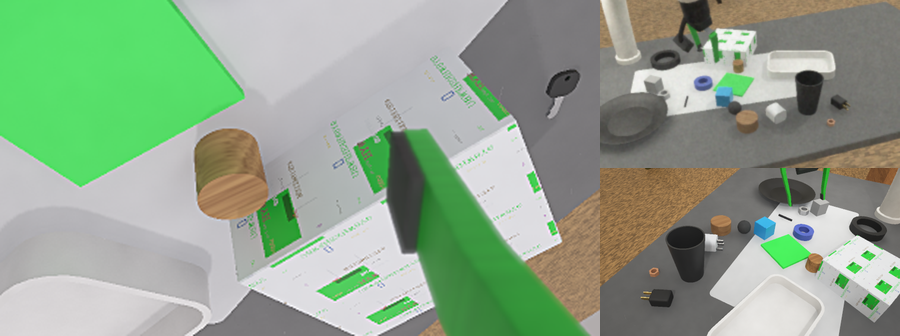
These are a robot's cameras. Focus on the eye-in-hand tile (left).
Tell me whether the box at (x=342, y=212) is above or below the gripper axis in the wrist view, and how far. (Unit: centimetres) Positive means down. -> 9.5
How far forward, along the gripper's axis, is the key from the tips of the jaws, in centimetres? -> 18.4
How distant is the cylinder from the gripper fingertips, in centimetres? -> 13.4
Give the along-axis distance from the fingertip plane to the box at (x=342, y=212). (Unit: centimetres) -> 9.8
What's the sideways correction so the jaws line up with the box at (x=342, y=212), in centimetres? Count right as positive. -> 4.6
